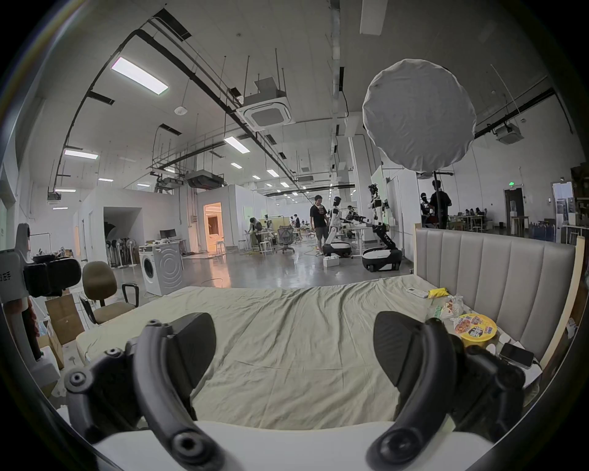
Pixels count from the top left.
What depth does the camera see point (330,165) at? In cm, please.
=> Around 768.4 cm.
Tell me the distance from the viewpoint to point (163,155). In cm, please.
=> About 611.5 cm.
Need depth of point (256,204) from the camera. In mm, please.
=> The camera is 8000 mm from point (256,204).
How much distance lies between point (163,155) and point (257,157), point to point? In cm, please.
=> The distance is about 467.6 cm.
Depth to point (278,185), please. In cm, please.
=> Estimated at 801.0 cm.
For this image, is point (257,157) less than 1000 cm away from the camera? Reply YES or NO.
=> YES
